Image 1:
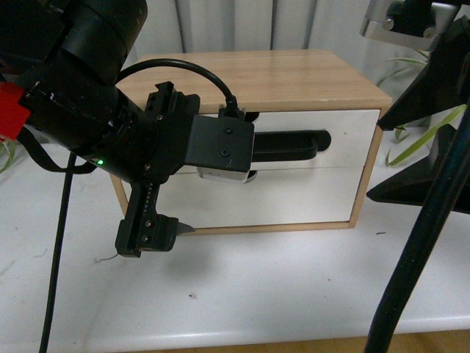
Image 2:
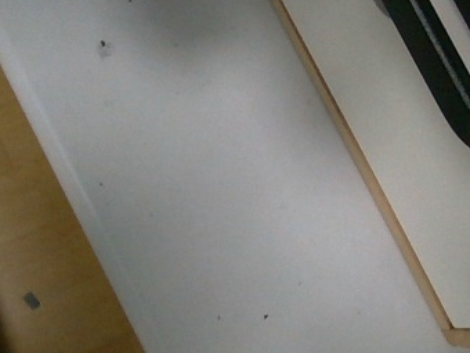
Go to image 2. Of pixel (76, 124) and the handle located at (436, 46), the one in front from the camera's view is the handle located at (436, 46).
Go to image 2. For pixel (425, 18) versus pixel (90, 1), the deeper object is pixel (90, 1).
